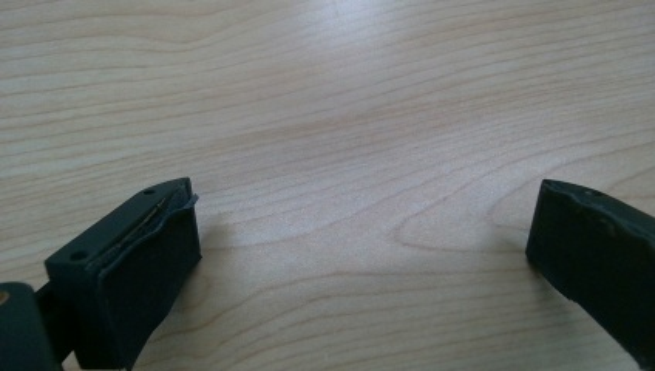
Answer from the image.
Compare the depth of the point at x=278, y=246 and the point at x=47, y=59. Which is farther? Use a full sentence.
Between the point at x=278, y=246 and the point at x=47, y=59, the greater distance from the camera belongs to the point at x=47, y=59.
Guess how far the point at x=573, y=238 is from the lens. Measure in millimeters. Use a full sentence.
In this image, the depth of the point at x=573, y=238 is roughly 71mm.
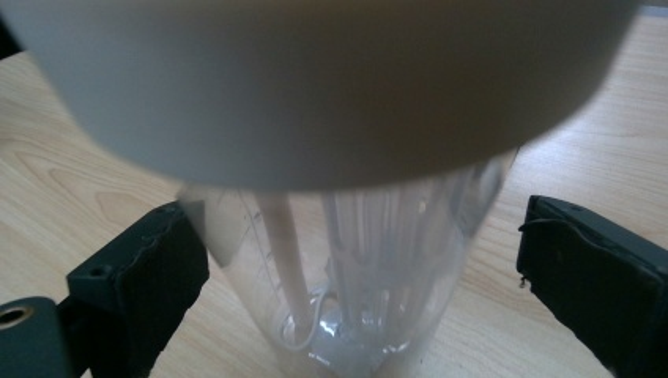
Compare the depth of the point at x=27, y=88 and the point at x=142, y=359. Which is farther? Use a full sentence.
Between the point at x=27, y=88 and the point at x=142, y=359, the greater distance from the camera belongs to the point at x=27, y=88.
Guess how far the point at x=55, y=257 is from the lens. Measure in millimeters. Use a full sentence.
In this image, the depth of the point at x=55, y=257 is roughly 208mm.
